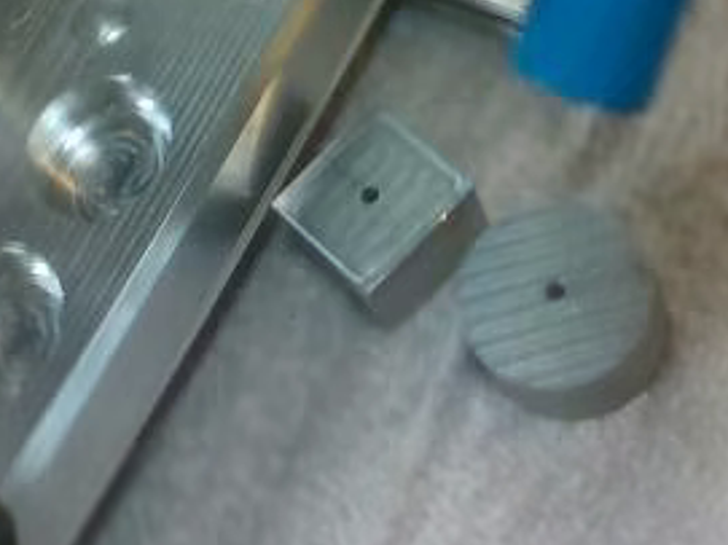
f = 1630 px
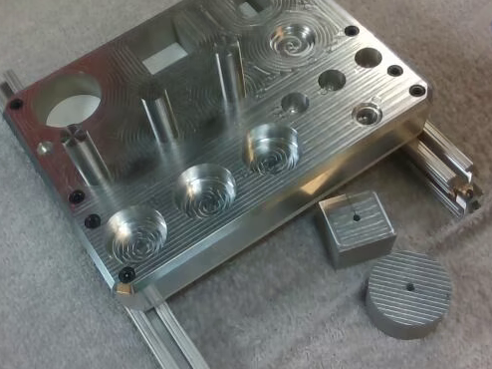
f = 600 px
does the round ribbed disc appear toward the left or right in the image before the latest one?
Right.
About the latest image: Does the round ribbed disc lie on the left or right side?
Right.
